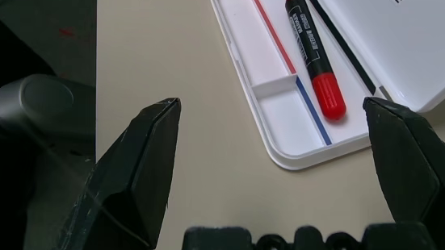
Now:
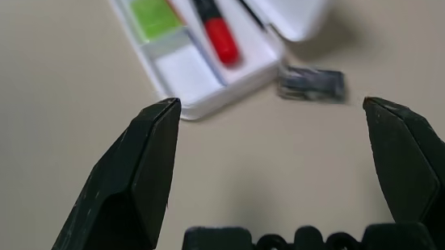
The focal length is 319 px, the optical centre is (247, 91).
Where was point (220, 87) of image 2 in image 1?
[324, 144]
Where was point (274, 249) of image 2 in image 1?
on the gripper
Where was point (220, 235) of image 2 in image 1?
on the gripper
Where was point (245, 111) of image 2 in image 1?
[344, 172]
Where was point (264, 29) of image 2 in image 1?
[375, 92]
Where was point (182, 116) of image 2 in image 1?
[282, 165]
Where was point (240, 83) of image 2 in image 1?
[346, 144]
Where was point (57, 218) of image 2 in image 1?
hidden
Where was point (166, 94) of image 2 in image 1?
[268, 138]
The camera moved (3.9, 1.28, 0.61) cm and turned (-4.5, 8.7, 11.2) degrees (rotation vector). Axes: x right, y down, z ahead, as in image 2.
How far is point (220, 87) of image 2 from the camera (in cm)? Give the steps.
Match in image 1: (324, 144)
Lens distortion: small
Corrected for the turn = (324, 144) rotated by (4.5, -8.7, -11.2) degrees = (280, 107)
Disparity in x = 280 - 220 = 60 px
Pixels from centre = 280 - 247 = 33 px
Depth = (focal length · move right - pixels from centre · move ahead) / disparity = (319 · 3.9 - 33 · 0.61) / 60 = (1244.1 - 20.13) / 60 = 1223.97 / 60 = 20.4 cm
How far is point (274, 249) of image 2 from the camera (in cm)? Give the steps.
Match in image 1: it moves with the camera, so can't triangulate
Depth by eye ≈ 6.2 cm
